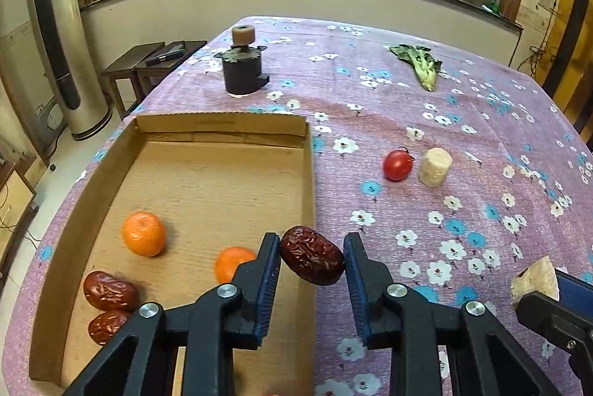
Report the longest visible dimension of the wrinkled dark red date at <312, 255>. Around 32 mm
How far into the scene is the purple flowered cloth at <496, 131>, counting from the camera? Around 352 mm
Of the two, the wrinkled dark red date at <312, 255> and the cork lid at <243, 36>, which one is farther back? The cork lid
